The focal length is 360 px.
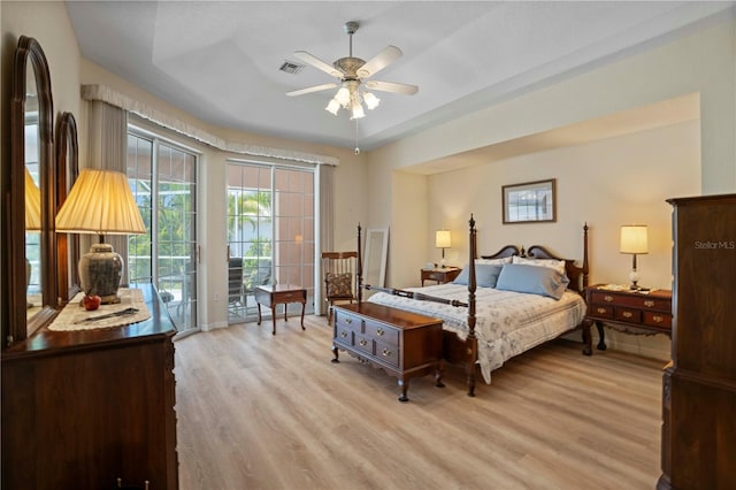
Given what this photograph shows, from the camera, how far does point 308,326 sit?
5320 millimetres

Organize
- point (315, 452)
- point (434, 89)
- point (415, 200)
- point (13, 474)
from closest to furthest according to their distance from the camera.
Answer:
point (13, 474), point (315, 452), point (434, 89), point (415, 200)

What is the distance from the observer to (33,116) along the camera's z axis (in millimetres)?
1520

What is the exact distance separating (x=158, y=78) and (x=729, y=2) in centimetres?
479

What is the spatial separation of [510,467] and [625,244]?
2.78 metres

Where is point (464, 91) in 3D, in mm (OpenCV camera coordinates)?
(1098, -1756, 4152)

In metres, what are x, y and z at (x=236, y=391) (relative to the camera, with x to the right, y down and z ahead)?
(-1.12, 1.25, 3.08)

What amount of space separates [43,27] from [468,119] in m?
4.11

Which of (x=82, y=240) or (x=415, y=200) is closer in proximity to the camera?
(x=82, y=240)

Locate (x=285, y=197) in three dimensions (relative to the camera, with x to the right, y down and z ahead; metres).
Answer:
(-1.35, -0.78, 5.95)

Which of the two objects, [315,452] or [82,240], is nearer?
[315,452]

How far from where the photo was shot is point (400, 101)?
489cm

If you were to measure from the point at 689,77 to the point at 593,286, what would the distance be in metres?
2.07

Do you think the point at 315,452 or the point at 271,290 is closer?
the point at 315,452

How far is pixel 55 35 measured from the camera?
2152 millimetres

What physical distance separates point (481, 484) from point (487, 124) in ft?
12.5

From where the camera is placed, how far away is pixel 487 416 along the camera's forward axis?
8.69 feet

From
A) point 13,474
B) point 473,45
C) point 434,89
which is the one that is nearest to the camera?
point 13,474

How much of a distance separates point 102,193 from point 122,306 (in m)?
0.60

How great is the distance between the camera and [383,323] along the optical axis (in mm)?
3145

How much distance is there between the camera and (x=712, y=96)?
282cm

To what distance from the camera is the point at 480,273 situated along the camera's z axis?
4.79m

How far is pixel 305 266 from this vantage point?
613cm
